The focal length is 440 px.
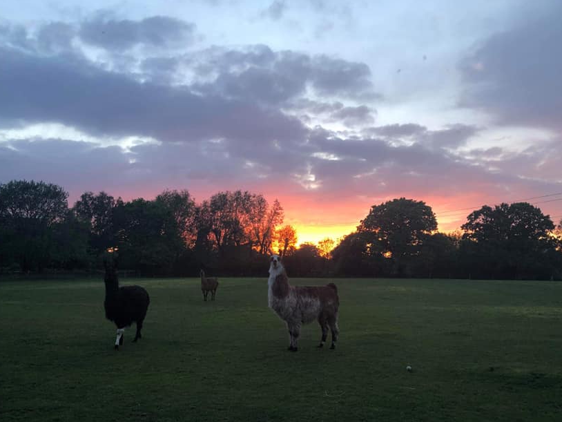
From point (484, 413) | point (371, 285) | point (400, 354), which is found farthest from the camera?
point (371, 285)

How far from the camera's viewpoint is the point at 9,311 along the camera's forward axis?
819 inches

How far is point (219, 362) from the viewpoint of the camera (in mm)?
10086

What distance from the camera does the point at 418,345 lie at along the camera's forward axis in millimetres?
12248

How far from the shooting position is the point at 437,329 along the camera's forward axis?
608 inches

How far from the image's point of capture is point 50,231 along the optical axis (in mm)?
69765

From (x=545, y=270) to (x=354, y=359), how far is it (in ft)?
268

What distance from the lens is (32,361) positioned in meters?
10.1

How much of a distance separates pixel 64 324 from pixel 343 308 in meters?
13.2

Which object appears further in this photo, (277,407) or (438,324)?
(438,324)

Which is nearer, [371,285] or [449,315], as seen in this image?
[449,315]

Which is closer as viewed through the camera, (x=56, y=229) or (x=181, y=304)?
(x=181, y=304)

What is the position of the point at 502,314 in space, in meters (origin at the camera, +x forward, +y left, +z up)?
(20.40, -10.45, -4.88)

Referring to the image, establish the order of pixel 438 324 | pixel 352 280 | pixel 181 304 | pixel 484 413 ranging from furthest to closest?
pixel 352 280 > pixel 181 304 > pixel 438 324 > pixel 484 413

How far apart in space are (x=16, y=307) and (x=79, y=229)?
181 feet

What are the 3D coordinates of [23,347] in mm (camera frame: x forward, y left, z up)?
(11866, 6888, -3644)

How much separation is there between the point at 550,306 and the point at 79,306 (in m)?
26.4

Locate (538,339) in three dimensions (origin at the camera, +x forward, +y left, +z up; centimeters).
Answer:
(1336, -797, -397)

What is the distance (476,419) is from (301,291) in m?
6.25

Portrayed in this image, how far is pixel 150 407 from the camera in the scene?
6.88 meters

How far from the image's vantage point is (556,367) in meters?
9.54

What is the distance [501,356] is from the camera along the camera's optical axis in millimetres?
10754

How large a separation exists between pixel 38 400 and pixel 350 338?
8.74 meters
